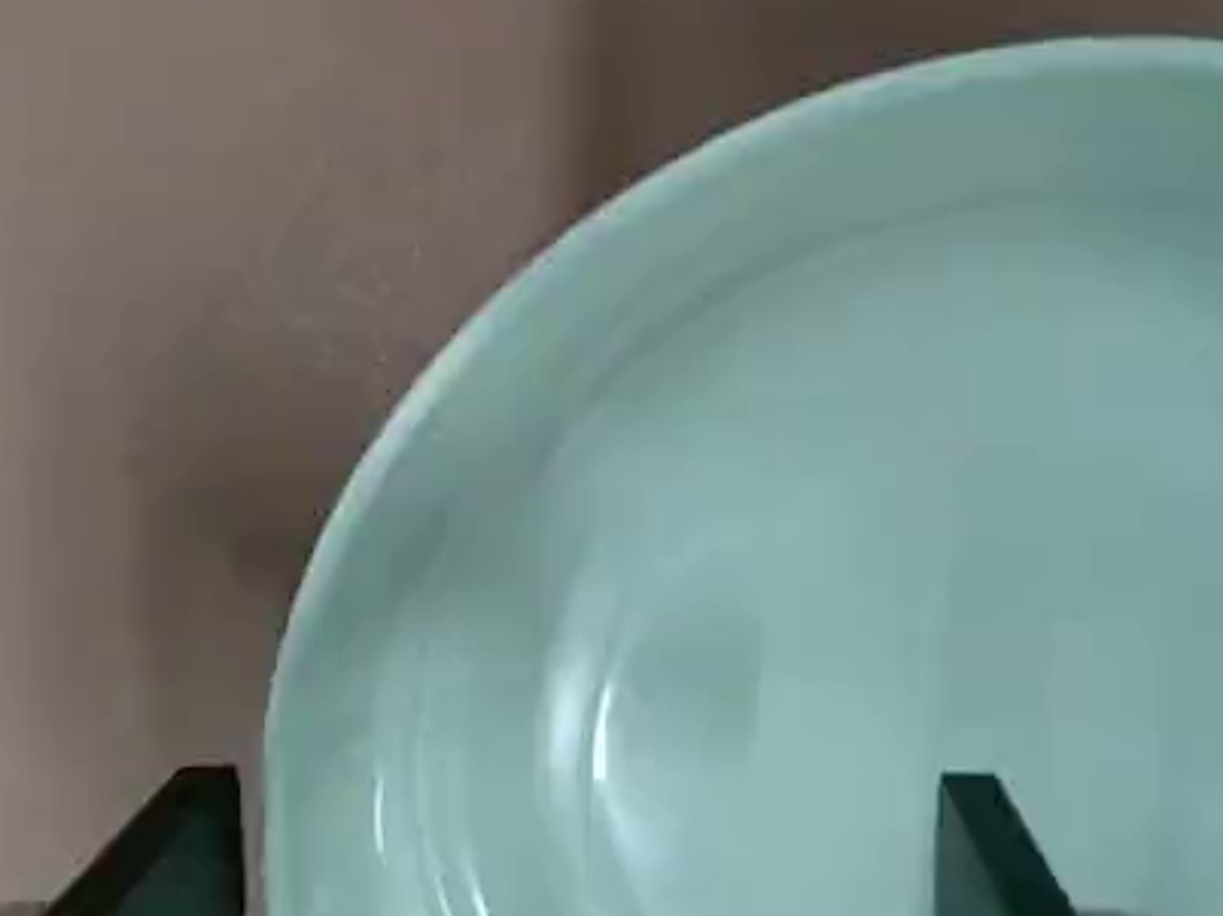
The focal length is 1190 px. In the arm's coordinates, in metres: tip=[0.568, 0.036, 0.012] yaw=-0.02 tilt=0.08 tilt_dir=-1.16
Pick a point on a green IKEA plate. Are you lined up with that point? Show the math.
Green IKEA plate: pixel (1111, 421)
Going straight down, the gripper lands at: (600, 740)
Gap right in the picture ≈ 0.071 m
Gap up in the picture ≈ 0.046 m
Picture right, in the arm's axes = (cos(yaw), sin(yaw)) = (cos(-0.02), sin(-0.02)) = (1.000, -0.020)
Picture up, in the arm's axes = (-sin(yaw), cos(yaw)) = (0.020, 1.000)
Move = gap right × picture right + gap up × picture up = 0.071 × (1.000, -0.020) + 0.046 × (0.020, 1.000) = (0.072, 0.045) m
Target = tip + move = (0.568, 0.036) + (0.072, 0.045) = (0.640, 0.081) m
Length of the move = √(0.072² + 0.045²) = 0.085 m
Lined up (within 0.02 m)? 0.085 ≥ 0.02, so no
